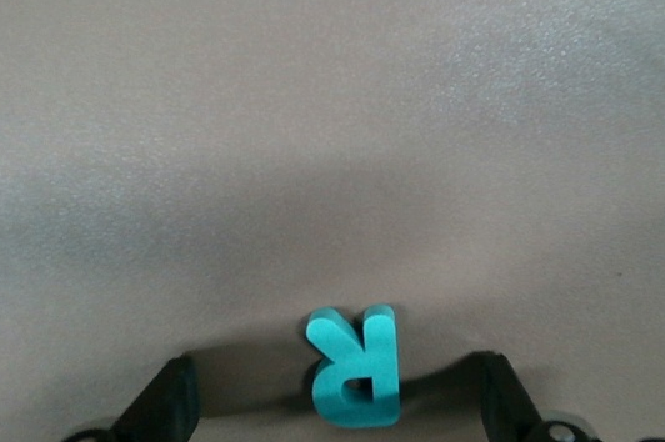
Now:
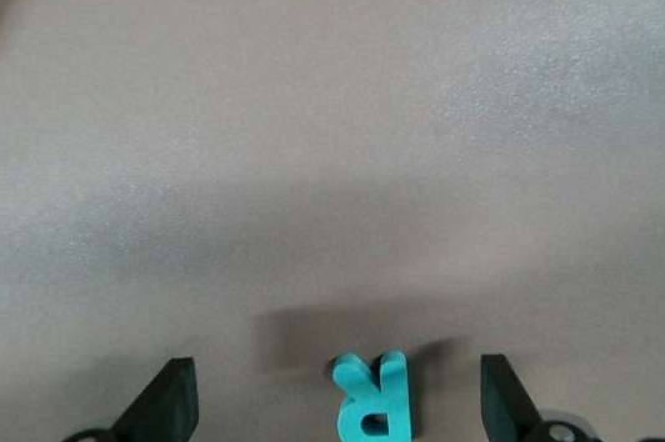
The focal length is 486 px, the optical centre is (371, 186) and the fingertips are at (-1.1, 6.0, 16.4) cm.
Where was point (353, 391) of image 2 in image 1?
[332, 351]
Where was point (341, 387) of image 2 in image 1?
[318, 347]
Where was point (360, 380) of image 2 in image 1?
[340, 338]
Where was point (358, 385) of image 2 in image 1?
[337, 343]
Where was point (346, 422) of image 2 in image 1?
[324, 388]
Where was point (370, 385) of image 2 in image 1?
[352, 343]
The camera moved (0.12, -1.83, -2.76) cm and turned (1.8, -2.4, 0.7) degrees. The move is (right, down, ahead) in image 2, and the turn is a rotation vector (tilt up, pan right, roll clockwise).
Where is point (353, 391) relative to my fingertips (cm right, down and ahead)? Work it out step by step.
Match in image 1: (332, 351)
Lens distortion: small
Without the rotation = (332, 351) rotated by (-1.8, 2.4, -0.7) degrees = (354, 368)
Shift in y = 368 - 391 = -23 px
Pixels from centre = 368 - 186 = 182 px
Depth = (focal length · move down - pixels from centre · move ahead) / shift = (486 · (-1.83) - 182 · (-2.76)) / (-23) = (-889.38 - (-502.32)) / (-23) = -387.06 / (-23) = 16.8 cm
Right of the camera = (x - centre x) · depth / focal length = (353 - 371) · 16.8 / 486 = -0.6 cm
Down from the camera = (y - centre y) · depth / focal length = (391 - 186) · 16.8 / 486 = 7.1 cm
From the fingertips = (right, down, depth) - fingertips = (-0.6, 7.1, 16.8) - (-1.1, 6.0, 16.4) = (0.5, 1.1, 0.4) cm
Between the fingers? maybe
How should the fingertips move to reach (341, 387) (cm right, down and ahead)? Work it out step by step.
Match in image 1: (318, 347)
Lens distortion: small
Without the rotation = (318, 347) rotated by (-1.8, 2.4, -0.7) degrees = (340, 364)
Shift in y = 364 - 387 = -23 px
Pixels from centre = 364 - 186 = 178 px
Depth = (focal length · move down - pixels from centre · move ahead) / shift = (486 · (-1.83) - 178 · (-2.76)) / (-23) = (-889.38 - (-491.28)) / (-23) = -398.1 / (-23) = 17.3 cm
Right of the camera = (x - centre x) · depth / focal length = (341 - 371) · 17.3 / 486 = -1.1 cm
Down from the camera = (y - centre y) · depth / focal length = (387 - 186) · 17.3 / 486 = 7.2 cm
From the fingertips = (right, down, depth) - fingertips = (-1.1, 7.2, 17.3) - (-1.1, 6.0, 16.4) = (0.0, 1.2, 0.9) cm
Between the fingers? maybe
